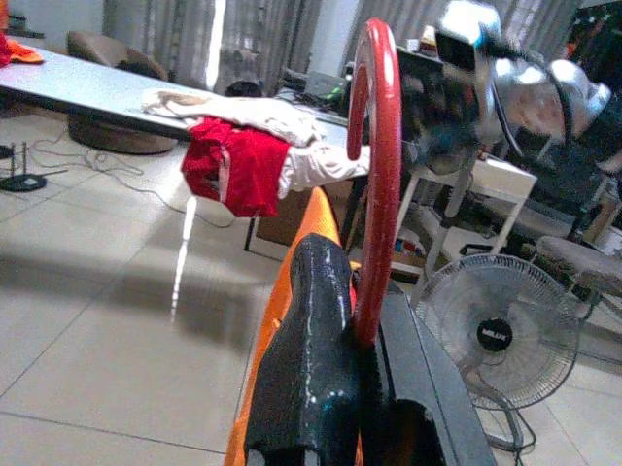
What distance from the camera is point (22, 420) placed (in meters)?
0.85

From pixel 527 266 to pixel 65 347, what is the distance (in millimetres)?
1280

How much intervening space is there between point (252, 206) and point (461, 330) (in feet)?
2.40

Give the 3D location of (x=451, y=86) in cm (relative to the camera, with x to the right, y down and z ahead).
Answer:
(11.5, -12.4, 32.7)

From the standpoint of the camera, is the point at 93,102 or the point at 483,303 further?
the point at 483,303

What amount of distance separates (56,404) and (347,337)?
1099 millimetres

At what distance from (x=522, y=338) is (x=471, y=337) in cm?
13.8

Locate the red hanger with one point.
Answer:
(378, 164)

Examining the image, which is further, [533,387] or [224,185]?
[533,387]

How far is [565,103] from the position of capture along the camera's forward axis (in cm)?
34.3

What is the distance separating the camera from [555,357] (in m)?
1.10

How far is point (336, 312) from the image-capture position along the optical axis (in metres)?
0.07

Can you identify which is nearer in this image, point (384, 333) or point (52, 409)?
point (384, 333)

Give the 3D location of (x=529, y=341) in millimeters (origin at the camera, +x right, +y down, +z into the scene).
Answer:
(616, 308, 1121)

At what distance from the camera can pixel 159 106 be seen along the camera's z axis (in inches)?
35.53

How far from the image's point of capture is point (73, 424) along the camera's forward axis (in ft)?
2.88

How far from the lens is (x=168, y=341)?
116.8cm

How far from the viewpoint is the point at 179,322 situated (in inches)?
49.21
